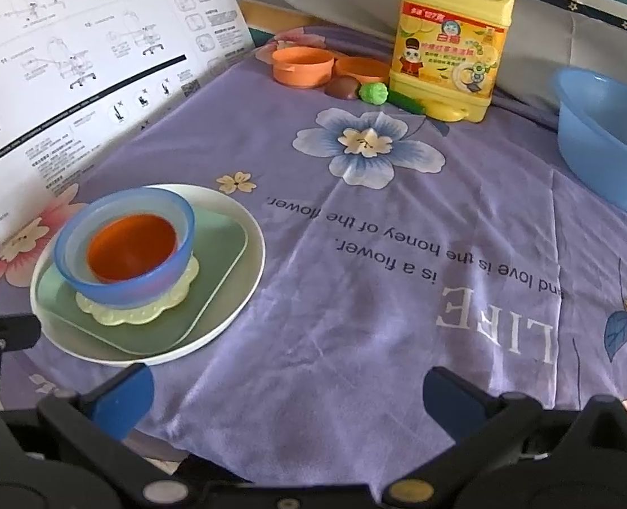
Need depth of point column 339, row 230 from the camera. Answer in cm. Approx. 35.5 cm.
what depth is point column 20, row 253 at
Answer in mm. Approx. 324 mm.
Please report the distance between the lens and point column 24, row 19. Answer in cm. Approx. 37.8 cm.
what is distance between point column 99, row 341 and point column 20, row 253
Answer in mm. Approx. 162 mm.
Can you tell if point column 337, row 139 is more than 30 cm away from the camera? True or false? True.
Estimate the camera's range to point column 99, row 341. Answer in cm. Approx. 25.1 cm.
